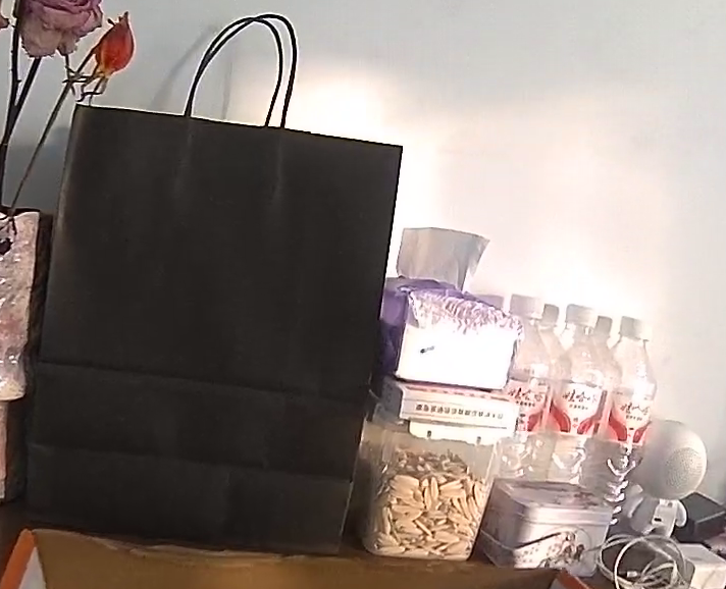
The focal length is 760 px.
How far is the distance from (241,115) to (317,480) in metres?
0.32

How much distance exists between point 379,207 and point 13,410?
1.074 ft

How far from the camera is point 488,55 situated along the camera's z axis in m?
0.71

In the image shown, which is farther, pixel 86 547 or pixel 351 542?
pixel 351 542

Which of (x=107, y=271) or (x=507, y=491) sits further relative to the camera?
(x=507, y=491)

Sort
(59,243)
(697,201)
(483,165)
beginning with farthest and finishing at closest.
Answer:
(697,201) → (483,165) → (59,243)

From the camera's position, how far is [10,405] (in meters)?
0.55

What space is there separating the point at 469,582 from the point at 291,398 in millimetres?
207

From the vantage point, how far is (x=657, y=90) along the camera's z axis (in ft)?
2.47

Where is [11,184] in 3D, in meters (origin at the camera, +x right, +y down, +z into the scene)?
(-0.290, -0.102, 0.593)

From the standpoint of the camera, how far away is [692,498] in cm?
78.9

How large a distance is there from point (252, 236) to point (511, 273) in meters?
0.28

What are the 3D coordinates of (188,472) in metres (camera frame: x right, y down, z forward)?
(-0.134, 0.136, 0.563)

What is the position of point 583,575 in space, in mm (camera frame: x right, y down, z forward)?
(205, 239, 628)

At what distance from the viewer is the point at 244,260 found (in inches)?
22.27

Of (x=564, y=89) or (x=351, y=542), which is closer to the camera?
(x=351, y=542)

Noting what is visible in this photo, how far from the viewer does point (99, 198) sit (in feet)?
1.77

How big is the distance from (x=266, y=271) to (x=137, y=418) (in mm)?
149

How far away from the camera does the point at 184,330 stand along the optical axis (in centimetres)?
55.8

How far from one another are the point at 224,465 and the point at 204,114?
30.5 centimetres

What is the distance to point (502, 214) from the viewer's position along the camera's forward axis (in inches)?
28.49

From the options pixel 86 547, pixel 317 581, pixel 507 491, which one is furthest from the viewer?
pixel 507 491

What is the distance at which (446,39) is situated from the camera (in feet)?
2.28
